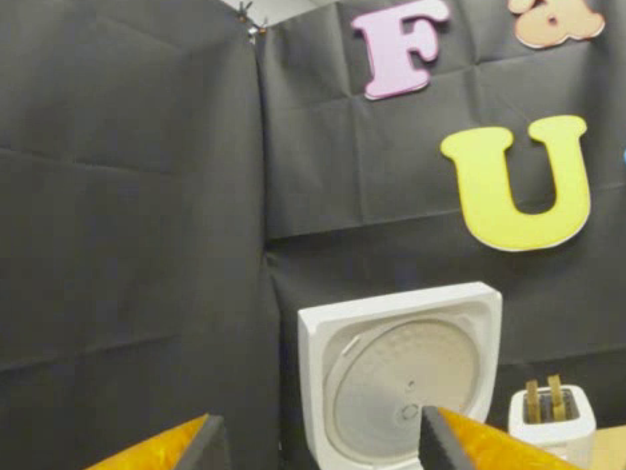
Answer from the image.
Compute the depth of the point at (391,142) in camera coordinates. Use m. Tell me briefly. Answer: Estimated at 1.072 metres.
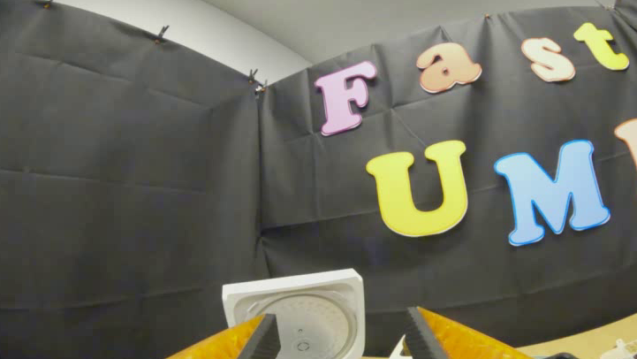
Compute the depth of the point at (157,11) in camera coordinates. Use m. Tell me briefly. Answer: Estimated at 1.552 metres.
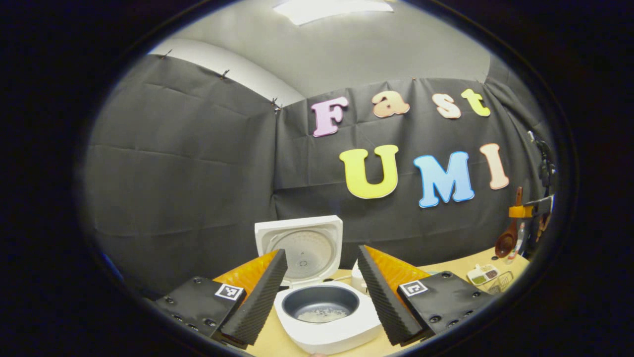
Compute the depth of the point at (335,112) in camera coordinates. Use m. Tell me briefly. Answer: Estimated at 1.076 metres.
